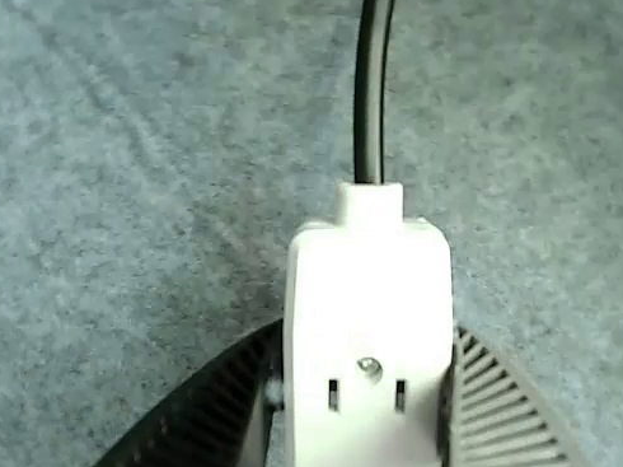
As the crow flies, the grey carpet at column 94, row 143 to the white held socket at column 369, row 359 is nine centimetres.
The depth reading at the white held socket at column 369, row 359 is ten centimetres.
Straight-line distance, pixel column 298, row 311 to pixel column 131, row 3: nine centimetres.
